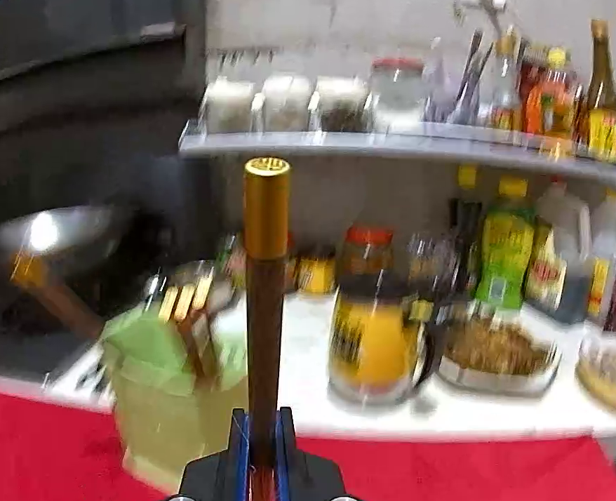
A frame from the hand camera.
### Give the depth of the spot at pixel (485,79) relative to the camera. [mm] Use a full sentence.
The distance between the lens and the spot at pixel (485,79) is 634 millimetres.

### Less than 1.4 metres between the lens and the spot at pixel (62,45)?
Yes

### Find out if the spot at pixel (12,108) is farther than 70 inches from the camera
No

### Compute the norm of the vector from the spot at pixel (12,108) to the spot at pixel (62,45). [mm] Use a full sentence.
The Euclidean distance from the spot at pixel (12,108) to the spot at pixel (62,45) measures 194 millimetres.

